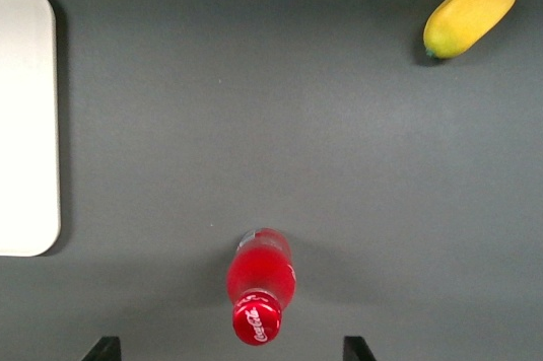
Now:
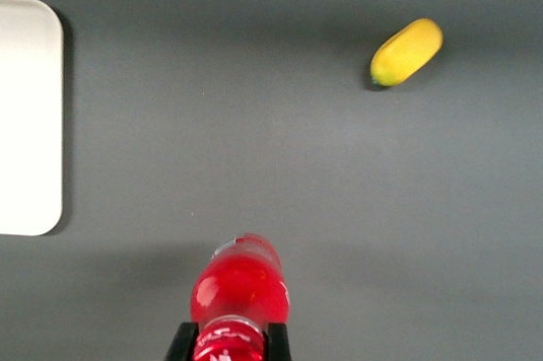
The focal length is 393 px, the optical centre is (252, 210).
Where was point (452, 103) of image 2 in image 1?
[528, 76]
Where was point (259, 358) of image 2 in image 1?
moved
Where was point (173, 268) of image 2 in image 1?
[191, 290]
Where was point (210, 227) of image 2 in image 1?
[233, 240]
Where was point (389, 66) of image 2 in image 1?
[449, 30]
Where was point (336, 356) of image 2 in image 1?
out of view
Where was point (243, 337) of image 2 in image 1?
moved
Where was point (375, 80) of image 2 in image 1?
[429, 51]
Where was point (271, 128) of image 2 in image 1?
[302, 117]
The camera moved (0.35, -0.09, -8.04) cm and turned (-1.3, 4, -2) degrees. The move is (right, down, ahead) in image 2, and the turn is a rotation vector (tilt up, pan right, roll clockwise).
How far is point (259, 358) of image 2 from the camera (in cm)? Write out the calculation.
Same point in image 1: it moved, so can't triangulate
Depth by eye ≈ 12.3 cm
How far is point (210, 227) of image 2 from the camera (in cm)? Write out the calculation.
Same point in image 1: (233, 240)
Lens distortion: small
Corrected for the turn = (233, 240) rotated by (1.3, -4, 2) degrees = (205, 230)
Parallax in x = 205 − 210 = -5 px, too small to triangulate
Depth by eye ≈ 47.7 cm
